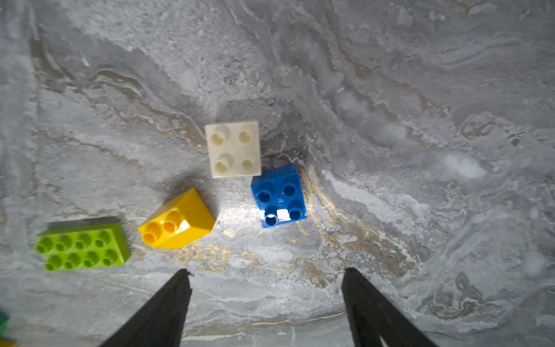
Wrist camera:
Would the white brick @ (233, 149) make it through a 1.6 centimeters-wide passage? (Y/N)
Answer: N.
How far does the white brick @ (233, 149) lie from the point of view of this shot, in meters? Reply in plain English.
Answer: The range from the camera to the white brick @ (233, 149) is 0.118 meters.
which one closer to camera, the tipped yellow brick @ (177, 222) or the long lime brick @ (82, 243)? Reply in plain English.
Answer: Depth-wise, of the tipped yellow brick @ (177, 222) and the long lime brick @ (82, 243), the nearer is the tipped yellow brick.
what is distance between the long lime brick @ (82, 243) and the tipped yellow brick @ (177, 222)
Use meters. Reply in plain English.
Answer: The straight-line distance between the long lime brick @ (82, 243) and the tipped yellow brick @ (177, 222) is 0.098 meters.
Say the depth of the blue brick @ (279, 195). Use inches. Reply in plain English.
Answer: The distance from the camera to the blue brick @ (279, 195) is 5.0 inches.
